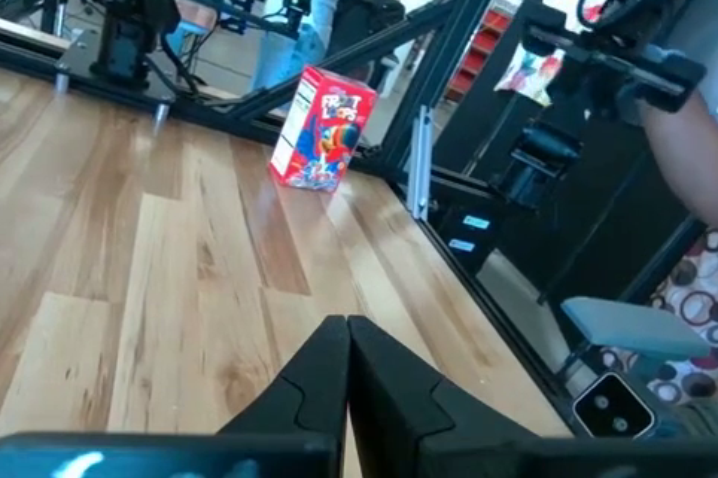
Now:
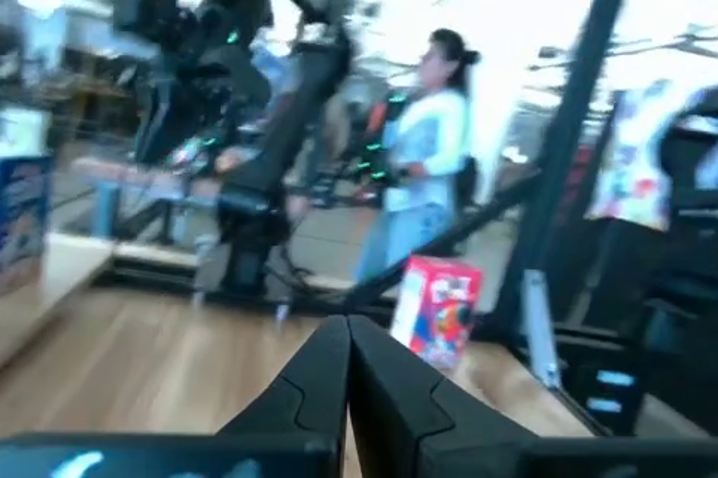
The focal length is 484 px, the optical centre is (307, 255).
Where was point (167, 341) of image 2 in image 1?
[16, 121]
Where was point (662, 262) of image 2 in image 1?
[543, 120]
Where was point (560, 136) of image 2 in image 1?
out of view
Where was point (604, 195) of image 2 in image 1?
[513, 68]
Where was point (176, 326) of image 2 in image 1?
[30, 108]
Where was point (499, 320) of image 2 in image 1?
[385, 156]
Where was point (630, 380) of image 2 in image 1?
[488, 225]
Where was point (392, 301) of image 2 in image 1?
[280, 120]
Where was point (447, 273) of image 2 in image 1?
[340, 88]
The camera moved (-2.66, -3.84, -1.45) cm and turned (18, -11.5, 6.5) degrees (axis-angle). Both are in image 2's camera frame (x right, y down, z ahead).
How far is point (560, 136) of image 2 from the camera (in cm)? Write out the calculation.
In image 1: out of view, so can't triangulate
Estimated depth ≈ 58.5 cm
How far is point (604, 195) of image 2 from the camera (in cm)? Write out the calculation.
In image 1: (513, 68)
Lens distortion: small
With the camera's turn undone = (513, 68) rotated by (-18, 11.5, -6.5) degrees = (602, 190)
Parallax in y = 190 - 195 = -5 px, too small to triangulate
Estimated depth ≈ 301.6 cm
